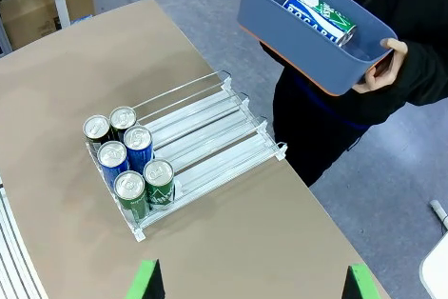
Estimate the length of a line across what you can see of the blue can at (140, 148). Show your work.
Physical span ~ 4.4 cm
Edge pixels: (127, 150), (152, 148)
Span in the image = sqrt((152 - 127)**2 + (150 - 148)**2) = 25 px
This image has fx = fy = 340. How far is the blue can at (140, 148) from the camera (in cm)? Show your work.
Distance = focal length * physical span / span in the image = 340 * 4.4 / 25 = 59.8 cm
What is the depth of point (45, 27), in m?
1.689
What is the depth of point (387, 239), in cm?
178.2
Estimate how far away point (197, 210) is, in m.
0.694
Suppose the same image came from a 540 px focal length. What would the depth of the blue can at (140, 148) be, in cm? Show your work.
Distance = focal length * physical span / span in the image = 540 * 4.4 / 25 = 95.0 cm
